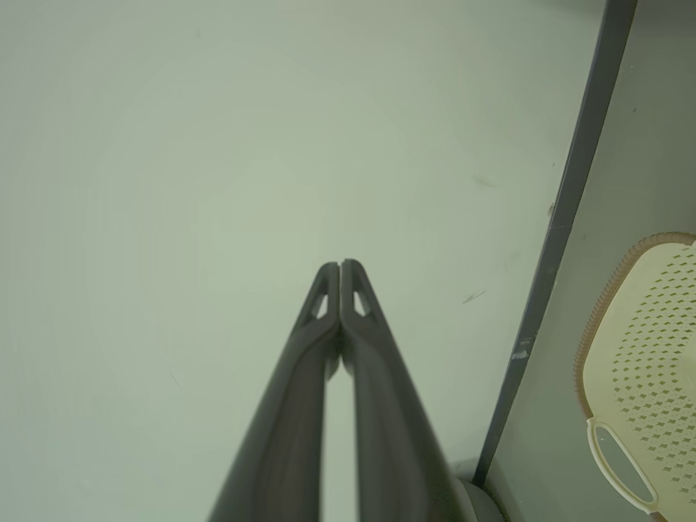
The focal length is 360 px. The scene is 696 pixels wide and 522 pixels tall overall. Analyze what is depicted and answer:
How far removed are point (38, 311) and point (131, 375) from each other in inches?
7.70

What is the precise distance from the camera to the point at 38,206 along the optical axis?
43.8 cm

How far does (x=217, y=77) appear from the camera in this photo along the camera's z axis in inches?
16.88

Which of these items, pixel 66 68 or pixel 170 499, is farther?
pixel 170 499

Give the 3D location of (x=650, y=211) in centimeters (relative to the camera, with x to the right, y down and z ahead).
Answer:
(41.2, -6.8, 50.4)

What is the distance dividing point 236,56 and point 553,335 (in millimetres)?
760

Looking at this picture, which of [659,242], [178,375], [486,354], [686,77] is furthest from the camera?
[486,354]

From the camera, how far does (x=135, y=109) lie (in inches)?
16.15

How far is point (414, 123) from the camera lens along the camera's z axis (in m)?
0.51

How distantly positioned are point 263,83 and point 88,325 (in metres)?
0.47

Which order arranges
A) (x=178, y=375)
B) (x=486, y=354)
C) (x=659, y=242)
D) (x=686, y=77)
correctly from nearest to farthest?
(x=659, y=242), (x=686, y=77), (x=178, y=375), (x=486, y=354)

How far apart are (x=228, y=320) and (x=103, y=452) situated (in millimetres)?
481

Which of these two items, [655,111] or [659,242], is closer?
[659,242]

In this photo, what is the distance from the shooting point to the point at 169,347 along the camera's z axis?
2.037 feet

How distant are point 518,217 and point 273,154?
0.43 m

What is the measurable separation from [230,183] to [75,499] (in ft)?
3.14

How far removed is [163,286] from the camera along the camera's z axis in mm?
548

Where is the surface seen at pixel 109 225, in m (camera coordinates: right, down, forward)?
(-0.334, -0.049, 0.478)

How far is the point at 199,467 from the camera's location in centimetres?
85.1

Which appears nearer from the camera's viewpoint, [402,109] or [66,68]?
[66,68]

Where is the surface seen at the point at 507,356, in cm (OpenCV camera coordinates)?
(36.9, 22.1, 85.5)

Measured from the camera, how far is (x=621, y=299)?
41.5cm

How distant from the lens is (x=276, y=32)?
1.367 ft
